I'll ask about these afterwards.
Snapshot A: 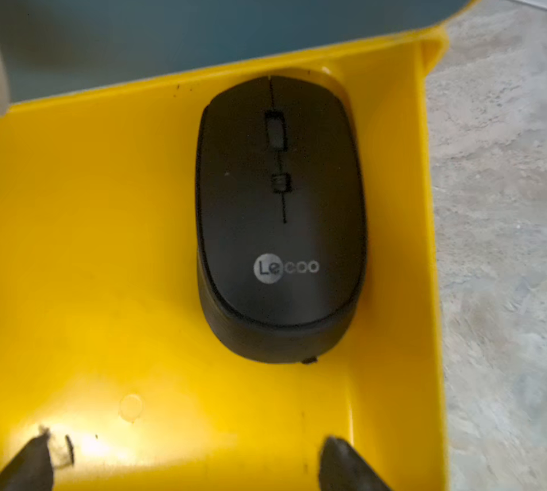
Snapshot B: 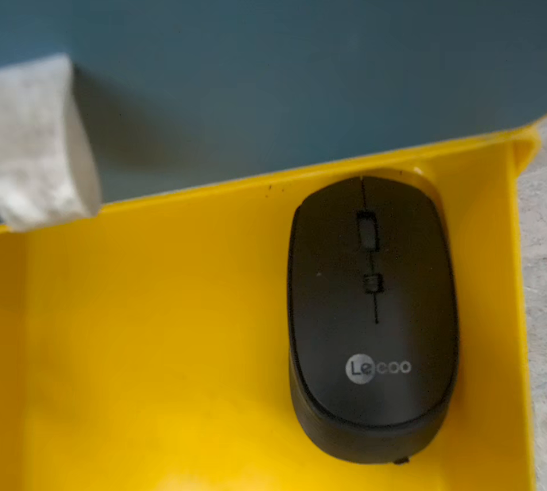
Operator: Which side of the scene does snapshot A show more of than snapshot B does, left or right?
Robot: right
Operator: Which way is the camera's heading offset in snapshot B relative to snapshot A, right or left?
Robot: left
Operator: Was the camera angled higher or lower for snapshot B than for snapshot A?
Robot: higher
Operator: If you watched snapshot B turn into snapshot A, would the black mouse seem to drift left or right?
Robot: left
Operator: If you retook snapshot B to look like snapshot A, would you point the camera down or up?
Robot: down
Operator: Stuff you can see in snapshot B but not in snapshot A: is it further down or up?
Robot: up
